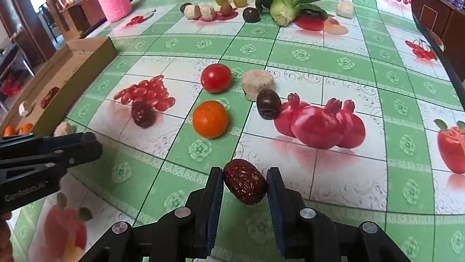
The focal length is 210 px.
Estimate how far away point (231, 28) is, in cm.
30.3
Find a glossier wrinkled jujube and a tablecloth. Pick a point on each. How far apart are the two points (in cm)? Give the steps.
Glossier wrinkled jujube: pixel (245, 185), depth ~ 10.9 cm
Tablecloth: pixel (329, 55), depth ~ 24.1 cm
Offset across the image ~ 15.9 cm
Depth offset = 24.1 - 10.9 = 13.2 cm
Straight-line distance = sqrt(offset across the image**2 + depth offset**2) = sqrt(15.9**2 + 13.2**2) = 20.7 cm
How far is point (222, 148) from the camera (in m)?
0.175
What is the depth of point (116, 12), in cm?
41.0
